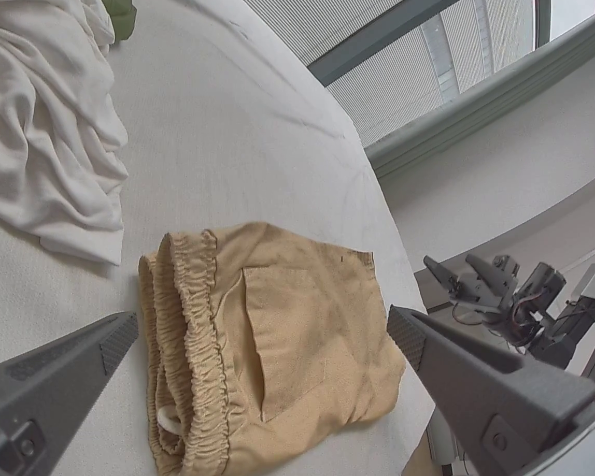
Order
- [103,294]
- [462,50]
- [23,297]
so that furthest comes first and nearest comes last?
[462,50]
[103,294]
[23,297]

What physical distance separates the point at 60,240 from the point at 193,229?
117 mm

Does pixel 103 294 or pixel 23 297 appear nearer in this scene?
pixel 23 297

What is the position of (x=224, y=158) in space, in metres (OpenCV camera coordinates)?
(-0.086, -0.093, 0.302)

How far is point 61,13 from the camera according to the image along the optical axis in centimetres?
8.7

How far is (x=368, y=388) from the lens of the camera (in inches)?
13.80

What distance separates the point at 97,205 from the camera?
0.140 m

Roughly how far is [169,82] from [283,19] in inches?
43.64

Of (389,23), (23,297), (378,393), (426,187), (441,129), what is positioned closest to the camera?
(23,297)

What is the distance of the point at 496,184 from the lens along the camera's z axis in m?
1.712

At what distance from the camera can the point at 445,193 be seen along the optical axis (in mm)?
1908

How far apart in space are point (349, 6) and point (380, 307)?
132.7 centimetres

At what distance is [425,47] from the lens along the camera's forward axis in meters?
1.195

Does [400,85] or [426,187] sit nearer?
[400,85]

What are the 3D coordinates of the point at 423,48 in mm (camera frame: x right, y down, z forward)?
(740, -993, 1201)

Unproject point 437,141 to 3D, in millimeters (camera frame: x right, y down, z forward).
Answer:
(1025, -644, 1768)

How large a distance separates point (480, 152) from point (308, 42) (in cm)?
151.2

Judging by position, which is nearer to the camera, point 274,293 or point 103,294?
point 103,294

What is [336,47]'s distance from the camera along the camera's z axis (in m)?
1.206

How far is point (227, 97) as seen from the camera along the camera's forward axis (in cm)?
35.5

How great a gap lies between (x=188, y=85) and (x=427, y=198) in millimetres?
2042

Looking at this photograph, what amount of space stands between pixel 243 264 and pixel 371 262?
38.0 cm

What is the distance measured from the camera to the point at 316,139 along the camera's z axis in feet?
2.185
